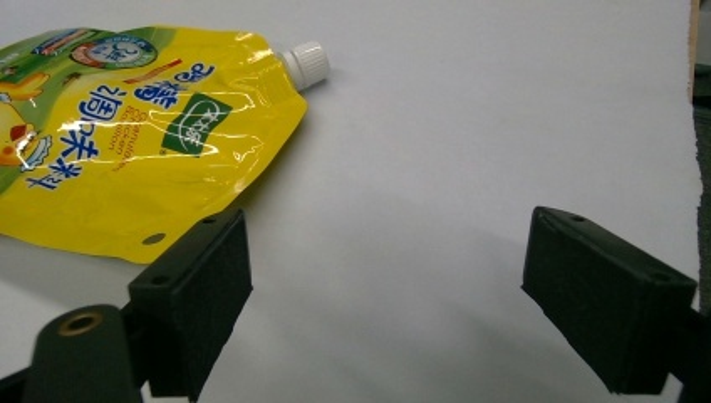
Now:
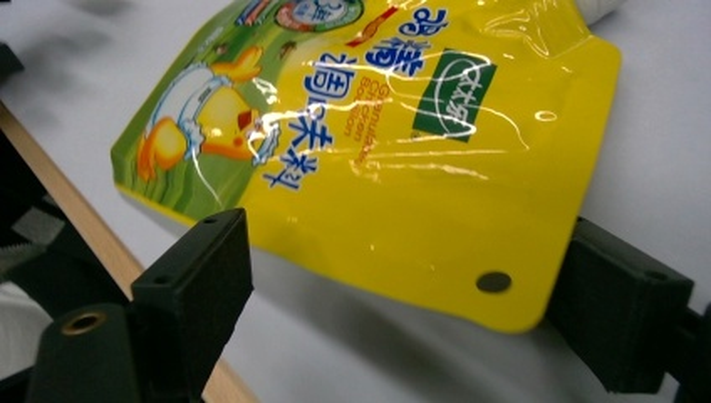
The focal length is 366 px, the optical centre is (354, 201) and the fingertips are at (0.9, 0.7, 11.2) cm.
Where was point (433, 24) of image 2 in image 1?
[202, 75]
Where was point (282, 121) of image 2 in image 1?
[54, 135]
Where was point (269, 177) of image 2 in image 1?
[31, 180]
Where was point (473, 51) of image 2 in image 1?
[218, 96]
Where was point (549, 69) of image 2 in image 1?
[265, 113]
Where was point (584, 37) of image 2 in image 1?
[293, 96]
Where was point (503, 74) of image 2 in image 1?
[235, 114]
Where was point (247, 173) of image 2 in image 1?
[11, 178]
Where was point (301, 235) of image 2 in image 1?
[37, 221]
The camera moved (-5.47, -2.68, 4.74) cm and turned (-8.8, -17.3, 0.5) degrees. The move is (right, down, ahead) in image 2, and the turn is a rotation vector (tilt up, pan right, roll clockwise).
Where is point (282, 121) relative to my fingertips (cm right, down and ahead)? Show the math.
In image 1: (54, 135)
Lens distortion: small
Without the rotation = (54, 135) rotated by (8.8, 17.3, -0.5) degrees = (198, 93)
Shift in x = 198 - 282 = -84 px
Pixels from centre = 198 - 354 = -156 px
Depth = (focal length × move right - pixels from centre × move ahead) / shift = (366 × (-5.47) - (-156) × 4.74) / (-84) = (-2002.02 - (-739.44)) / (-84) = -1262.58 / (-84) = 15.0 cm
Right of the camera = (x - centre x) × depth / focal length = (282 - 354) × 15.0 / 366 = -3.0 cm
Down from the camera = (y - centre y) × depth / focal length = (121 - 201) × 15.0 / 366 = -3.3 cm
Offset = (right, down, depth) - fingertips = (-3.0, -3.3, 15.0) - (0.9, 0.7, 11.2) = (-3.9, -4.0, 3.8) cm
If I closed now, would that point be between the fingertips? no
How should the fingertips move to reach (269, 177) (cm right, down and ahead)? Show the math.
In image 1: (31, 180)
Lens distortion: small
Without the rotation = (31, 180) rotated by (8.8, 17.3, -0.5) degrees = (186, 133)
Shift in x = 186 - 269 = -83 px
Pixels from centre = 186 - 354 = -168 px
Depth = (focal length × move right - pixels from centre × move ahead) / shift = (366 × (-5.47) - (-168) × 4.74) / (-83) = (-2002.02 - (-796.32)) / (-83) = -1205.7 / (-83) = 14.5 cm
Right of the camera = (x - centre x) × depth / focal length = (269 - 354) × 14.5 / 366 = -3.4 cm
Down from the camera = (y - centre y) × depth / focal length = (177 - 201) × 14.5 / 366 = -1.0 cm
Offset = (right, down, depth) - fingertips = (-3.4, -1.0, 14.5) - (0.9, 0.7, 11.2) = (-4.3, -1.7, 3.3) cm
If I closed now, would that point be between the fingertips? no
